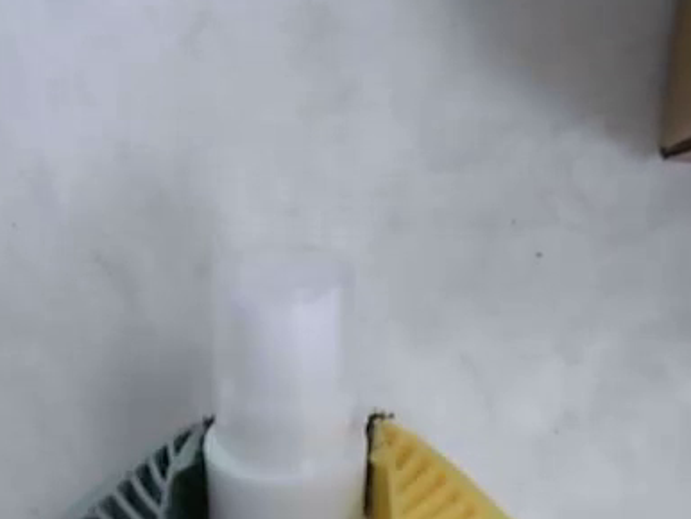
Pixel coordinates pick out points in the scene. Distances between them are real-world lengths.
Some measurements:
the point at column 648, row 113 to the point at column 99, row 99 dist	0.102 m
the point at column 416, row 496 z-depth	0.111 m
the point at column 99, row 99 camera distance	0.157 m
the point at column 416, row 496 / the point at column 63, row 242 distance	0.086 m
